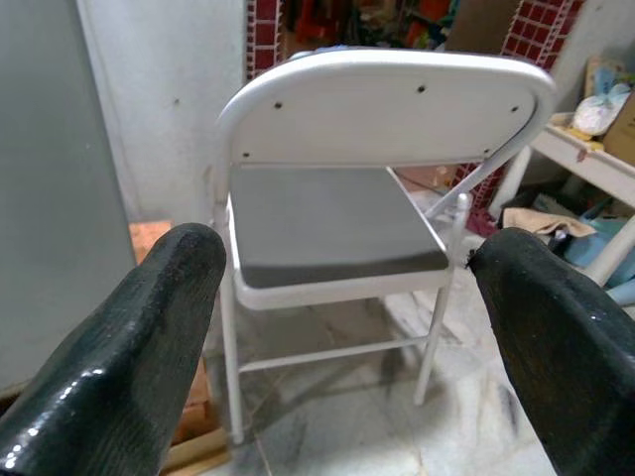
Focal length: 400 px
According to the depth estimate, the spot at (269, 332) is 40.3 inches from the camera.
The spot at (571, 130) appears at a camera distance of 54.0 inches.
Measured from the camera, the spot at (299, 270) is 25.0 inches away.
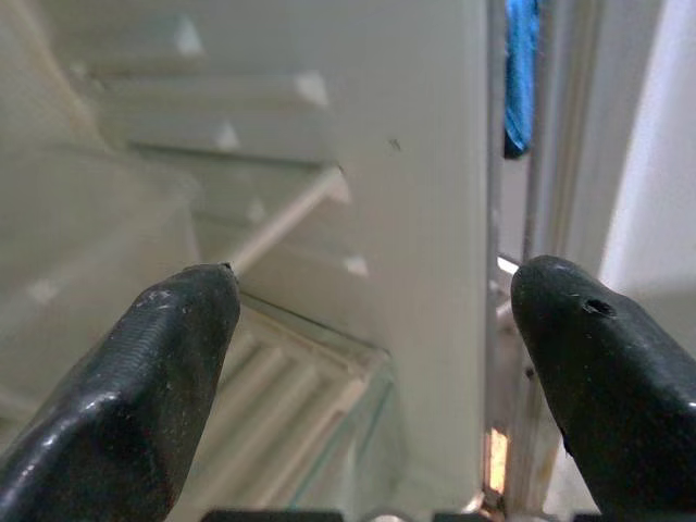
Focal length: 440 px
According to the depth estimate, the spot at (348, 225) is 10.9 inches from the camera.
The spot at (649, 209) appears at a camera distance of 7.0 inches.
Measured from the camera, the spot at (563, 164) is 7.4 inches away.
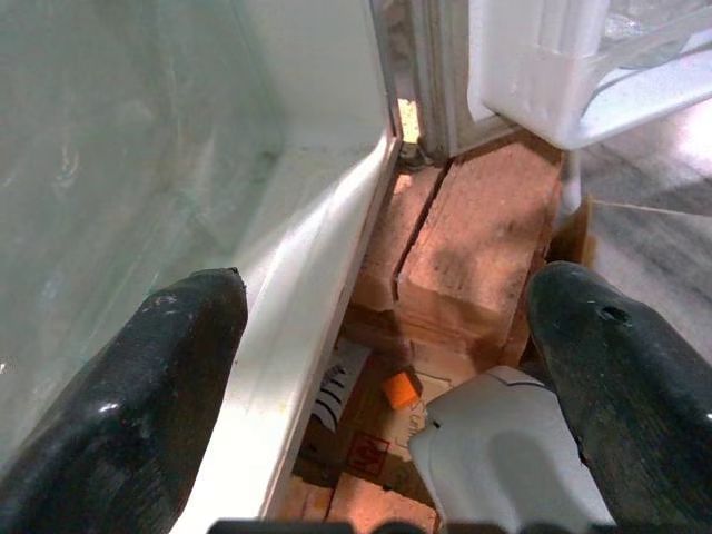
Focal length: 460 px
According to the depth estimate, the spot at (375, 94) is 12.8 inches from the camera.
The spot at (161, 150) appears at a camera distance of 10.3 inches.
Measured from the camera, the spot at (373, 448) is 18.0 inches away.
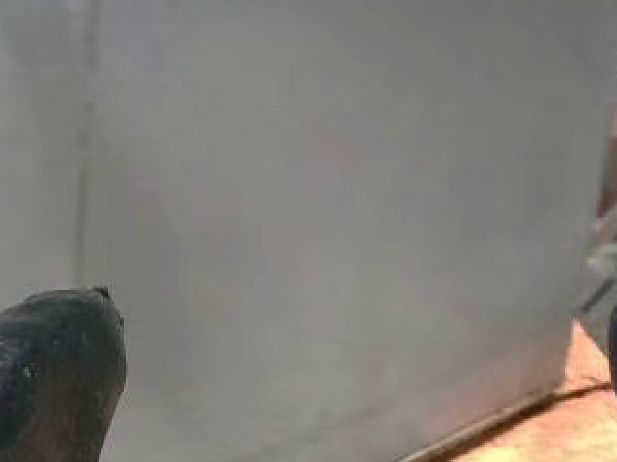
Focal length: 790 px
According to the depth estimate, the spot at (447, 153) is 19.4 inches from the camera.
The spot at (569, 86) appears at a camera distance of 20.2 inches.
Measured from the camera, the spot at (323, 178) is 18.1 inches away.
